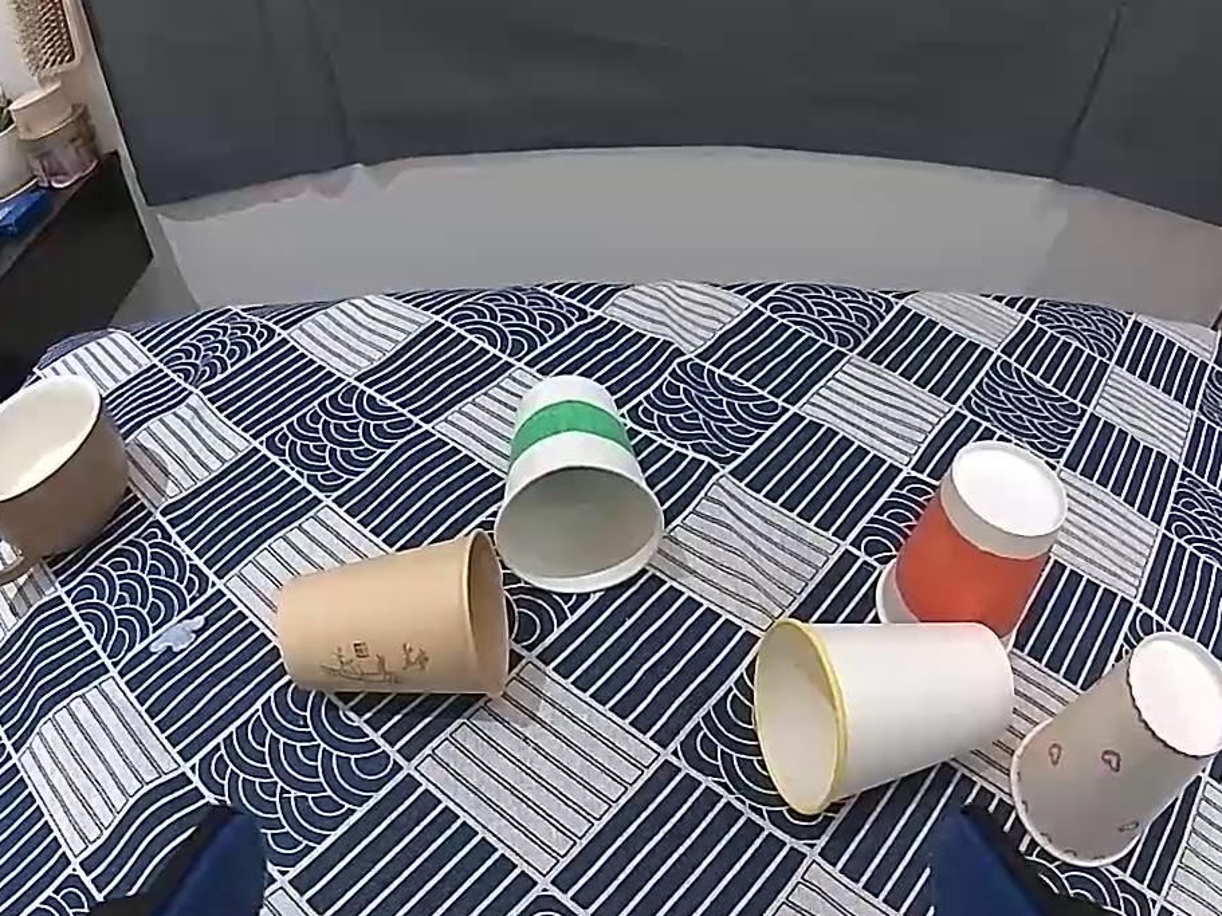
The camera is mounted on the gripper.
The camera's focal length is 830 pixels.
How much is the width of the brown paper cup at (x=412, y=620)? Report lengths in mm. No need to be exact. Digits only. 54
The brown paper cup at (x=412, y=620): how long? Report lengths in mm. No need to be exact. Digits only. 98
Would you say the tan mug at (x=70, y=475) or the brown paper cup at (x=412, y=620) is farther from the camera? tan mug
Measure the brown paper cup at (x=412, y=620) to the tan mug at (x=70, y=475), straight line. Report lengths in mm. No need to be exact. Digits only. 221
